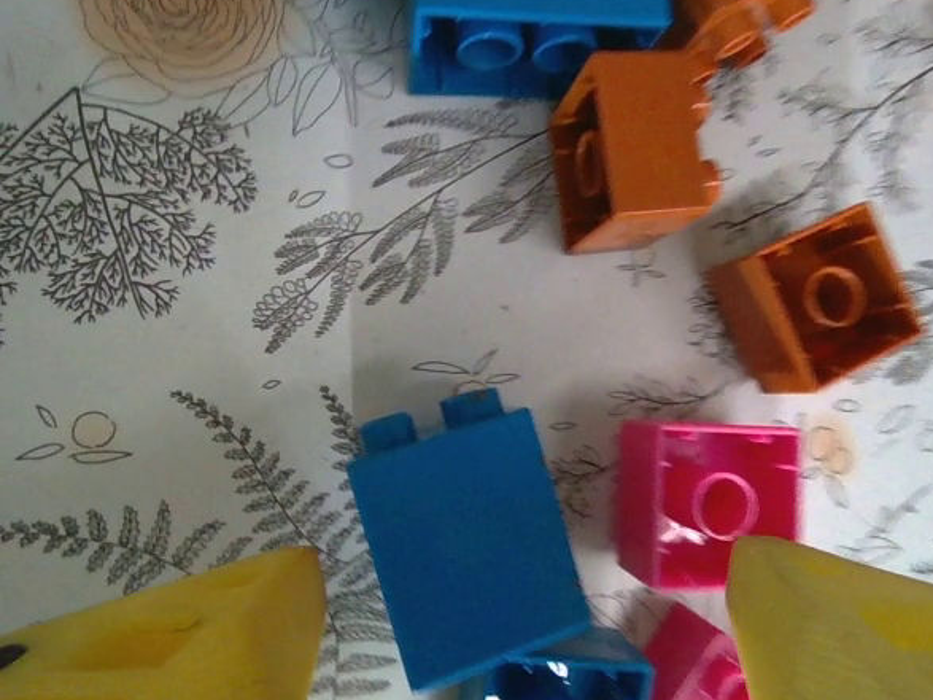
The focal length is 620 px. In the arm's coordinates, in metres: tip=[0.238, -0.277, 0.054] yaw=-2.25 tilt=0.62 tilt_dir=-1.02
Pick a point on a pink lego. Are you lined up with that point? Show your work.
Pink lego: pixel (711, 506)
Where the gripper would land if lowered straight down: (514, 561)
Gap right in the picture ~ 0.044 m
Gap up in the picture ~ 0.005 m
Picture right, in the arm's axes = (cos(yaw), sin(yaw)) = (cos(-2.25), sin(-2.25)) = (-0.628, -0.778)
Picture up, in the arm's axes = (-sin(yaw), cos(yaw)) = (0.778, -0.628)
Move = gap right * picture right + gap up * picture up = 0.044 * (-0.628, -0.778) + 0.005 * (0.778, -0.628) = (-0.024, -0.037) m
New position = tip + move = (0.238, -0.277) + (-0.024, -0.037) = (0.214, -0.314) m
Distance to move = sqrt((-0.024)**2 + (-0.037)**2) = 0.044 m
Lined up (within 0.02 m)? 0.044 >= 0.02, so no
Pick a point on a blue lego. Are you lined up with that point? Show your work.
Blue lego: pixel (464, 544)
Where the gripper would land if lowered straight down: (514, 561)
Gap right in the picture ~ -0.008 m
Gap up in the picture ~ 0.002 m
Picture right, in the arm's axes = (cos(yaw), sin(yaw)) = (cos(-2.25), sin(-2.25)) = (-0.628, -0.778)
Picture up, in the arm's axes = (-sin(yaw), cos(yaw)) = (0.778, -0.628)
Move = gap right * picture right + gap up * picture up = -0.008 * (-0.628, -0.778) + 0.002 * (0.778, -0.628) = (0.007, 0.005) m
New position = tip + move = (0.238, -0.277) + (0.007, 0.005) = (0.245, -0.272) m
Distance to move = sqrt(0.007**2 + 0.005**2) = 0.009 m
Lined up (within 0.02 m)? 0.009 < 0.02, so yes
